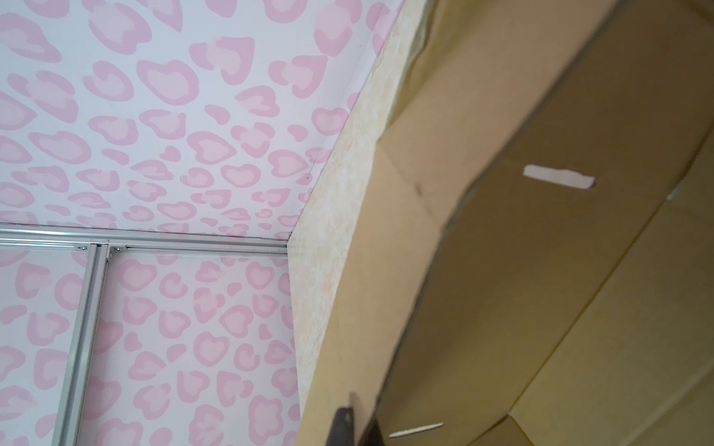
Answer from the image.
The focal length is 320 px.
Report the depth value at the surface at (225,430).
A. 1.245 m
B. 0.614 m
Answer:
B.
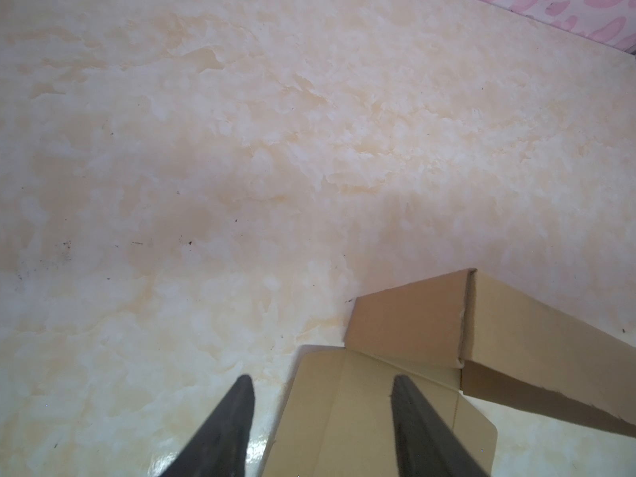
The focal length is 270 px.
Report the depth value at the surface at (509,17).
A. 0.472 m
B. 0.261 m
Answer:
A.
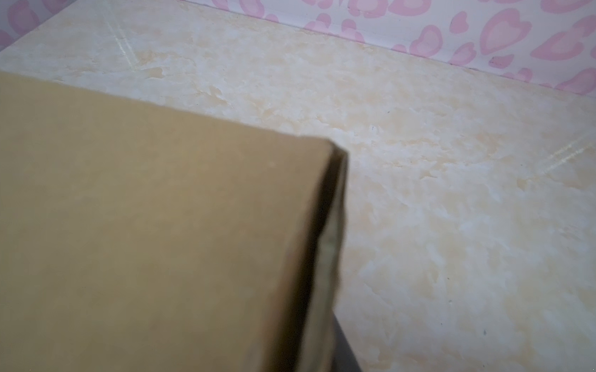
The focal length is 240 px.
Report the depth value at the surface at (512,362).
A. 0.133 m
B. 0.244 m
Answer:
B.
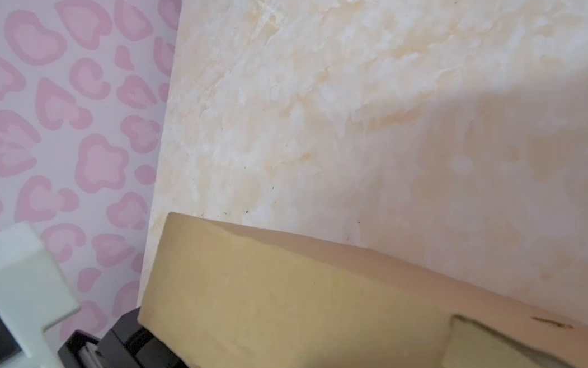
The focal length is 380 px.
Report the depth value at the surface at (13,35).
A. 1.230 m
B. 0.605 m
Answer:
B.
